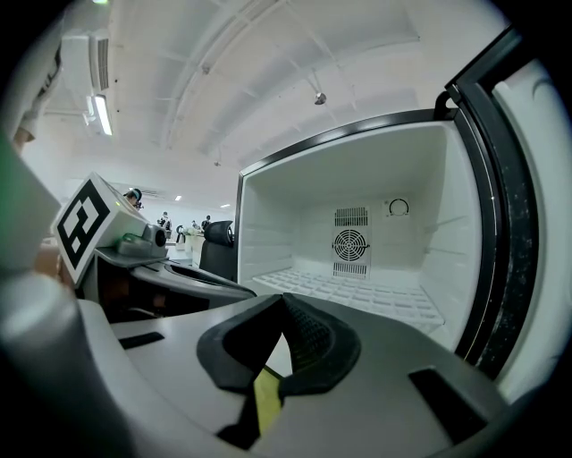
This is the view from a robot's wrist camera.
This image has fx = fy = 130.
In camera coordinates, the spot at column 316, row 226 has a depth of 39.2 cm.
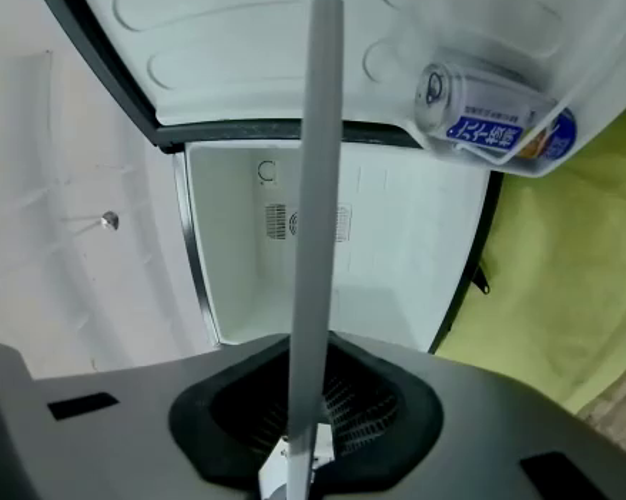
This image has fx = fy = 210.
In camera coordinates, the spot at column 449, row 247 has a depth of 36.5 cm.
